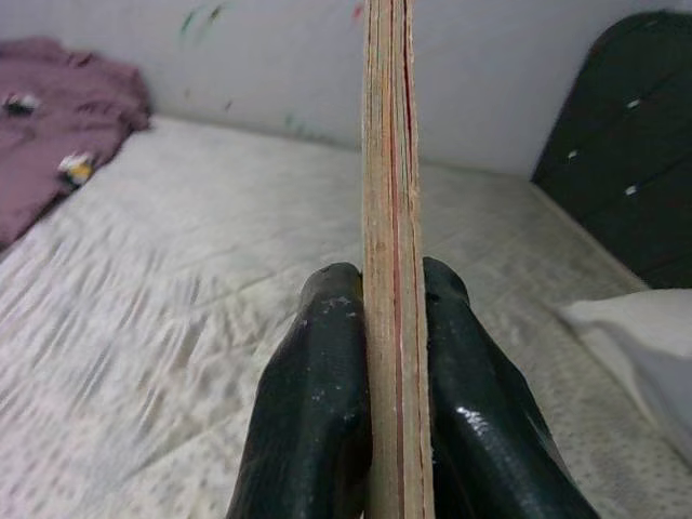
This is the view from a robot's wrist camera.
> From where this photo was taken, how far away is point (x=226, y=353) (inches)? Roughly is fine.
23
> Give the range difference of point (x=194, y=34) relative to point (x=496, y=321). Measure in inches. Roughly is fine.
17
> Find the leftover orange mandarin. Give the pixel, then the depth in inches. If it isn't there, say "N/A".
N/A
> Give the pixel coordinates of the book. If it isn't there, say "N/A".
(x=389, y=261)
